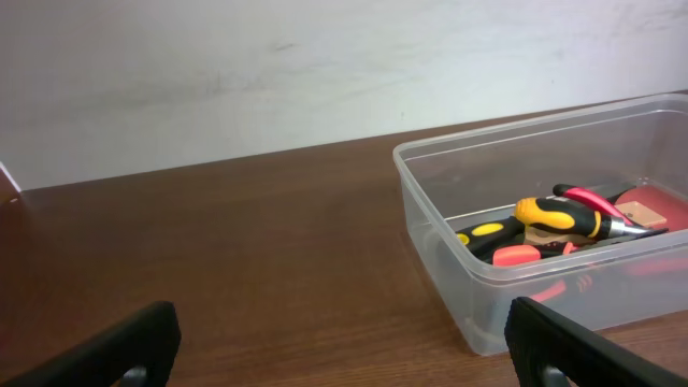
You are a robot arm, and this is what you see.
What forward distance along the gripper's axis separates the fingertips from the container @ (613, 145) (mm)? Number only. Answer: 289
How far apart sideways are the gripper tips and the container, and in what direction (mm)? Answer: right by 290
What lateral offset separates the yellow-and-black handled screwdriver @ (553, 215) from the gripper's fingertips (mm)? Answer: right by 186
How far does the hand need to go straight ahead to be even with the yellow-and-black handled screwdriver @ (553, 215) (mm)? Number only. Answer: 199
